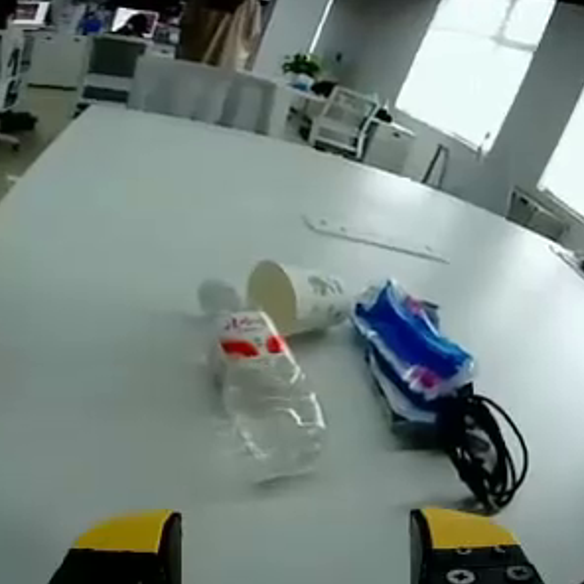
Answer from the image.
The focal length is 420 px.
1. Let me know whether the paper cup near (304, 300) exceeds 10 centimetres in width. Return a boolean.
false
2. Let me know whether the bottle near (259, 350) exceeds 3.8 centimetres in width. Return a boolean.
true
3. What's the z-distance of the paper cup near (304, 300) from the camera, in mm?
352 millimetres
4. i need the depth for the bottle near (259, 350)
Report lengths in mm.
279 millimetres
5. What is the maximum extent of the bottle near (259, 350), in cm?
12.2 centimetres
